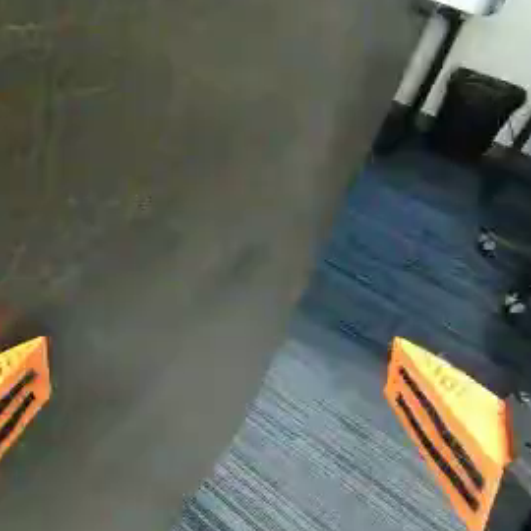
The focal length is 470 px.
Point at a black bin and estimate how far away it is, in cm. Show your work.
Pixel: (478, 103)
Opposite edges: (442, 105), (501, 127)
Apparent size = sqrt((501 - 442)^2 + (127 - 105)^2) = 63 px
Actual size: about 31.2 cm
Distance = focal length * actual size / apparent size = 470 * 31.2 / 63 = 232.8 cm
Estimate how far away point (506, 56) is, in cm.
241.3
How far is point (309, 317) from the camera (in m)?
1.46
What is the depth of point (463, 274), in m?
1.77
